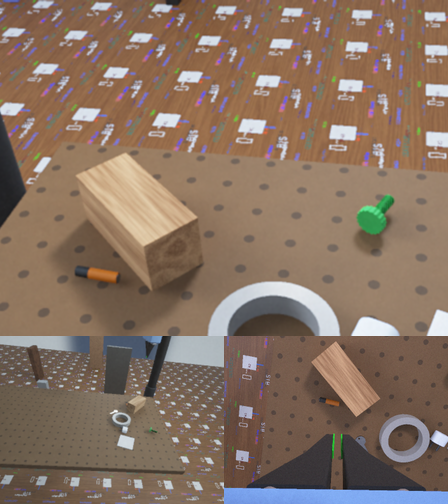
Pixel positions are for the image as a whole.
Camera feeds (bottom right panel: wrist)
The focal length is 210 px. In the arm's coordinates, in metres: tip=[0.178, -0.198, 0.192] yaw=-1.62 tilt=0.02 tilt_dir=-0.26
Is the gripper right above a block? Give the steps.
Block: at (345, 379)
Where the gripper would land: (338, 382)
Error right in the picture: about 0.014 m
Error up in the picture: about 0.005 m
Picture right, in the arm's axes = (cos(yaw), sin(yaw)) = (cos(-1.62), sin(-1.62)) = (-0.049, -0.999)
Picture up, in the arm's axes = (-sin(yaw), cos(yaw)) = (0.999, -0.049)
Move = error right * picture right + error up * picture up = 0.014 * (-0.049, -0.999) + 0.005 * (0.999, -0.049) = (0.004, -0.014) m
Goal = tip + move = (0.178, -0.198) + (0.004, -0.014) = (0.182, -0.212) m
Length of the move = sqrt(0.004^2 + (-0.014)^2) = 0.015 m
Lined up (within 0.02 m)? 0.015 < 0.02, so yes
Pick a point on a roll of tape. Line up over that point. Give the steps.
Roll of tape: at (413, 450)
Where the gripper would land: (338, 382)
Error right in the picture: about 0.173 m
Error up in the picture: about -0.161 m
Picture right, in the arm's axes = (cos(yaw), sin(yaw)) = (cos(-1.62), sin(-1.62)) = (-0.049, -0.999)
Picture up, in the arm's axes = (-sin(yaw), cos(yaw)) = (0.999, -0.049)
Move = error right * picture right + error up * picture up = 0.173 * (-0.049, -0.999) + (-0.161) * (0.999, -0.049) = (-0.169, -0.165) m
Goal = tip + move = (0.178, -0.198) + (-0.169, -0.165) = (0.009, -0.363) m
Length of the move = sqrt((-0.169)^2 + (-0.165)^2) = 0.236 m
Lined up to begin with (within 0.02 m)? 0.236 >= 0.02, so no
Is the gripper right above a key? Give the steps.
Key: at (361, 442)
Where the gripper would land: (338, 382)
Error right in the picture: about 0.056 m
Error up in the picture: about -0.145 m
Picture right, in the arm's axes = (cos(yaw), sin(yaw)) = (cos(-1.62), sin(-1.62)) = (-0.049, -0.999)
Picture up, in the arm's axes = (-sin(yaw), cos(yaw)) = (0.999, -0.049)
Move = error right * picture right + error up * picture up = 0.056 * (-0.049, -0.999) + (-0.145) * (0.999, -0.049) = (-0.148, -0.049) m
Goal = tip + move = (0.178, -0.198) + (-0.148, -0.049) = (0.030, -0.247) m
Length of the move = sqrt((-0.148)^2 + (-0.049)^2) = 0.156 m
Lined up (within 0.02 m)? 0.156 >= 0.02, so no
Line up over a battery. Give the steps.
Battery: at (329, 401)
Where the gripper would land: (338, 382)
Error right in the picture: about -0.019 m
Error up in the picture: about -0.049 m
Picture right, in the arm's axes = (cos(yaw), sin(yaw)) = (cos(-1.62), sin(-1.62)) = (-0.049, -0.999)
Picture up, in the arm's axes = (-sin(yaw), cos(yaw)) = (0.999, -0.049)
Move = error right * picture right + error up * picture up = -0.019 * (-0.049, -0.999) + (-0.049) * (0.999, -0.049) = (-0.048, 0.021) m
Goal = tip + move = (0.178, -0.198) + (-0.048, 0.021) = (0.130, -0.177) m
Length of the move = sqrt((-0.048)^2 + 0.021^2) = 0.052 m
Lined up to begin with (within 0.02 m)? 0.052 >= 0.02, so no
